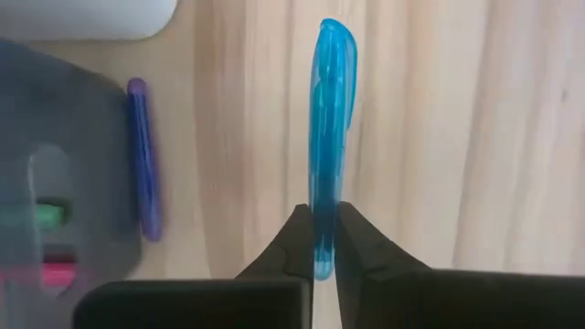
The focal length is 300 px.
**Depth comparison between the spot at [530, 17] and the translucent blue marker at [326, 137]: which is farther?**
The spot at [530, 17] is farther.

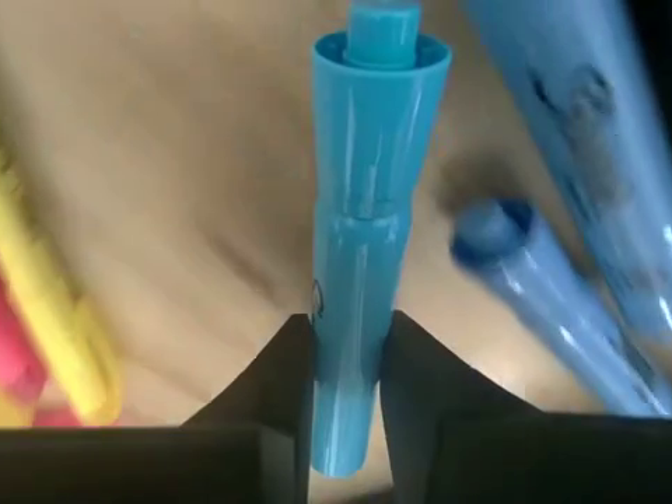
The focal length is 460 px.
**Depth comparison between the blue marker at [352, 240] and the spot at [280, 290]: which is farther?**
The spot at [280, 290] is farther.

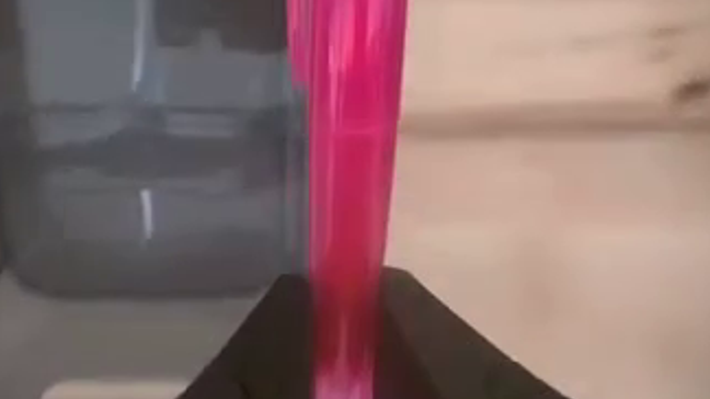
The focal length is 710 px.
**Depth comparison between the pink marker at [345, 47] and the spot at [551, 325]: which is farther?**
The spot at [551, 325] is farther.

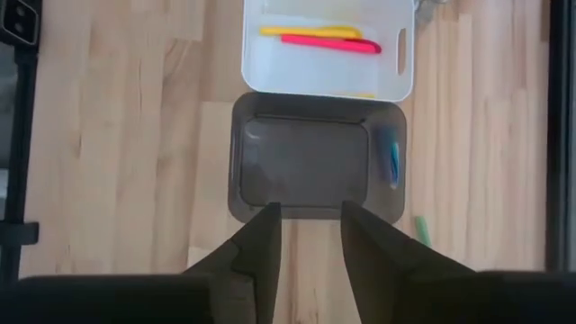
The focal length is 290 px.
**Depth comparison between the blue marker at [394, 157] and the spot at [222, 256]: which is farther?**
The blue marker at [394, 157] is farther.

